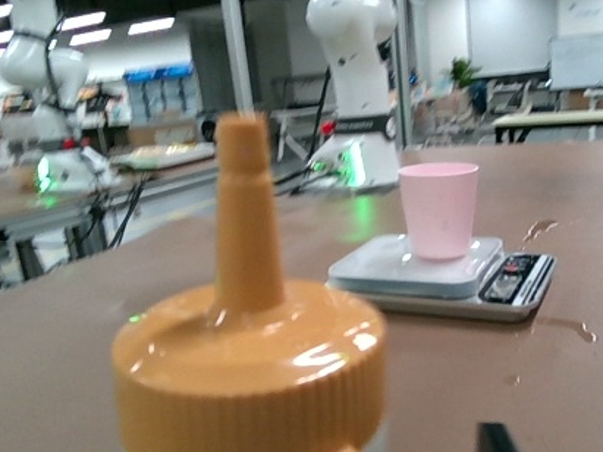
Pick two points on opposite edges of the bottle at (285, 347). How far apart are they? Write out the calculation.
Real size ≈ 4.8 cm
Edges: (111, 351), (384, 346)
Size in the image = √((384 − 111)² + (351 − 346)²) = 273 px
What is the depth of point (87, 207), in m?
1.491
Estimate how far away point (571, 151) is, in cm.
141.0
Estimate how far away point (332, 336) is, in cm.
9.9
